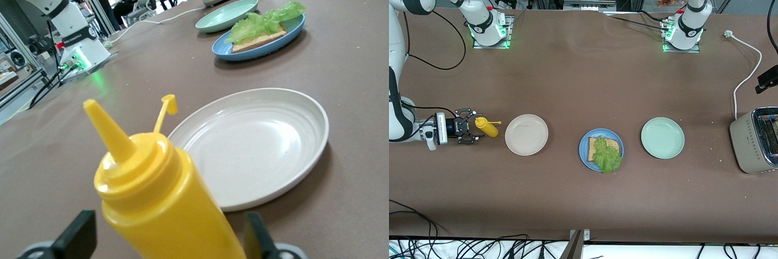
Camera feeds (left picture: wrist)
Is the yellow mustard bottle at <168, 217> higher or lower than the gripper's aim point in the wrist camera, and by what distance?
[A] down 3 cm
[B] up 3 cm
[B]
